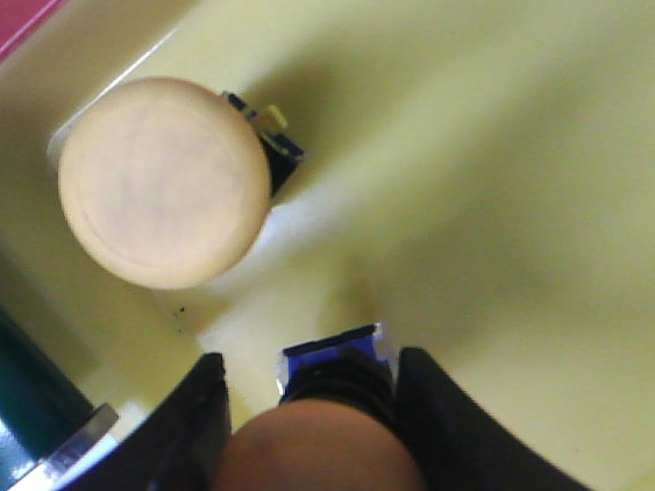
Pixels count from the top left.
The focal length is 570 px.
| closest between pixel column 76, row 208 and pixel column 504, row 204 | Pixel column 76, row 208. |
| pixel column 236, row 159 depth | 104mm. |
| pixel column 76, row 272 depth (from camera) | 170mm. |
